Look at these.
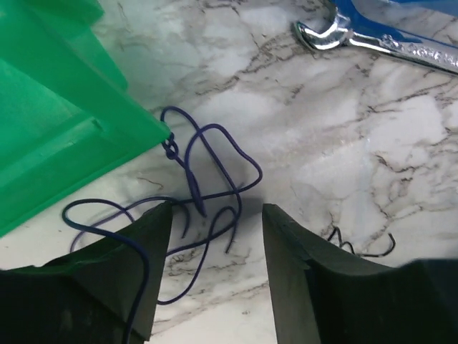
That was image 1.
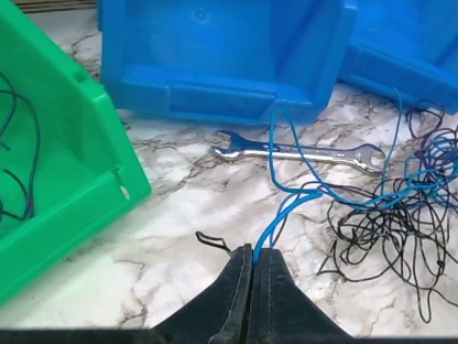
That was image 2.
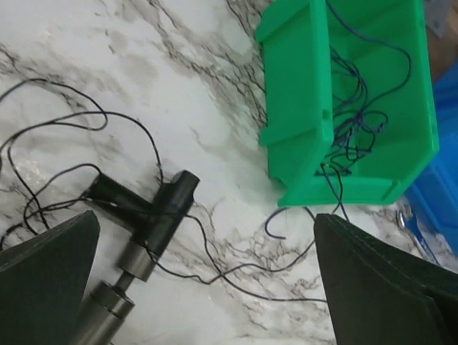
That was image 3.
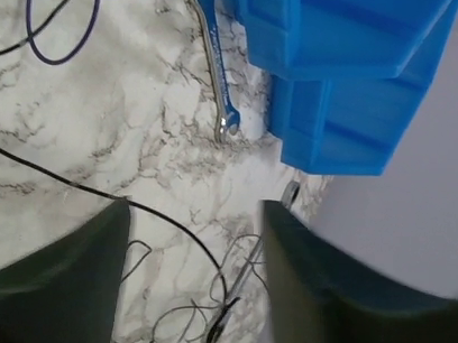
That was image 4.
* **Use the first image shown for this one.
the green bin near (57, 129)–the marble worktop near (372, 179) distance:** 15.3 cm.
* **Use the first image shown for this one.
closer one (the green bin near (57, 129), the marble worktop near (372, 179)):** The green bin.
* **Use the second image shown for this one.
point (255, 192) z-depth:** 31.9 cm.
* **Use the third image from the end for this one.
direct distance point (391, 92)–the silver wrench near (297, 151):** 11.0 cm.
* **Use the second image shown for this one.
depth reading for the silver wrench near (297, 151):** 34.3 cm.
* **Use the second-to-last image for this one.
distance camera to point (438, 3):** 43.9 cm.
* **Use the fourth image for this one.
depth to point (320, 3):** 30.4 cm.
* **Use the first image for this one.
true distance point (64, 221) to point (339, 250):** 13.8 cm.
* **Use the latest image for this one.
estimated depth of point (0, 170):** 18.4 cm.
